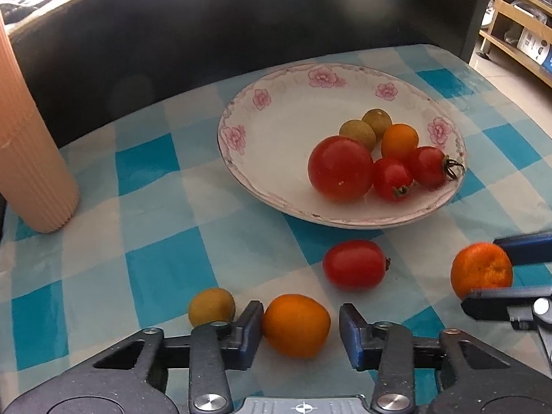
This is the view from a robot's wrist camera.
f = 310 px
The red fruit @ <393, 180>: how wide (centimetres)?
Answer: 2.6 cm
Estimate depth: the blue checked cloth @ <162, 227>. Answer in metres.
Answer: 0.202 m
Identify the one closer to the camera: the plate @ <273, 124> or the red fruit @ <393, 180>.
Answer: the red fruit
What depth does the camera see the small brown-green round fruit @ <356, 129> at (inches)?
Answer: 8.5 in
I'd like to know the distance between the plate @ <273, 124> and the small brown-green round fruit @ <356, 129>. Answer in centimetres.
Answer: 7.2 cm
